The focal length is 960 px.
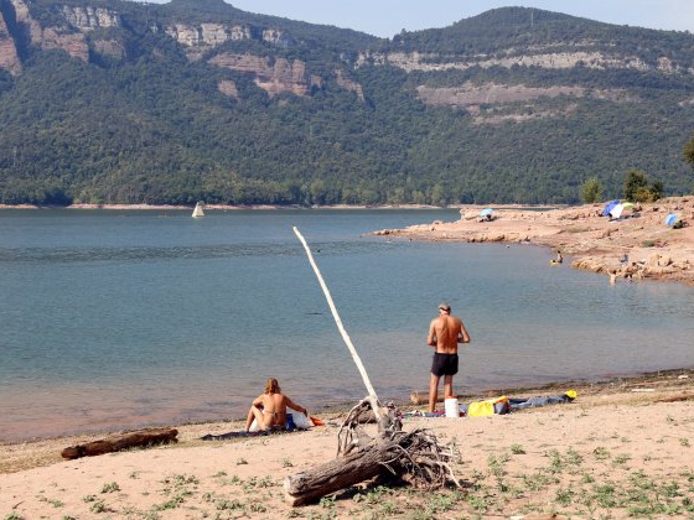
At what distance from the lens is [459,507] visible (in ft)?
31.9

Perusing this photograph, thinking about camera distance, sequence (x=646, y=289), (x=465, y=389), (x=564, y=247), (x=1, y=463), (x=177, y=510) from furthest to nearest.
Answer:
1. (x=564, y=247)
2. (x=646, y=289)
3. (x=465, y=389)
4. (x=1, y=463)
5. (x=177, y=510)

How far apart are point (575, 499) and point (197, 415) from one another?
10.8 m

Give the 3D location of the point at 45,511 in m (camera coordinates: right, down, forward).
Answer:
(-3.15, 2.63, 9.99)

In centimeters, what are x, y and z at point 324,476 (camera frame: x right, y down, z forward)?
(-23, 221, 983)

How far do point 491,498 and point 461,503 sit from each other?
36cm

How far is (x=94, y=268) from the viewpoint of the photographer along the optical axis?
64.0 meters

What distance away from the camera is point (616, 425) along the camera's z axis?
520 inches

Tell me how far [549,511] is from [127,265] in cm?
5922

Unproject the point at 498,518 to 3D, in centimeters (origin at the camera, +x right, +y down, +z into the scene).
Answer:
(148, 252, 939)

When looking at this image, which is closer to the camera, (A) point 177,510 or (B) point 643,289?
(A) point 177,510

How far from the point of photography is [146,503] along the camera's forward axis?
10145 mm

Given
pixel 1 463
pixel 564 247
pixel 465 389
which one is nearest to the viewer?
pixel 1 463

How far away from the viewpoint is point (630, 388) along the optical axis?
19984 mm

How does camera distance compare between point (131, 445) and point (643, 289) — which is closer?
point (131, 445)

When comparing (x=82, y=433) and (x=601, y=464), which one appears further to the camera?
(x=82, y=433)

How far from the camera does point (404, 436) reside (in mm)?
10259

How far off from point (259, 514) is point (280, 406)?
5436mm

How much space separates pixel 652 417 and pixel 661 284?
33.1 m

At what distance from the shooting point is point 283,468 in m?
11.3

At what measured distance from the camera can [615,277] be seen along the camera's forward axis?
47.7 meters

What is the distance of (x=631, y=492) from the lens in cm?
1001

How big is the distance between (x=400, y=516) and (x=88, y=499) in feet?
11.2
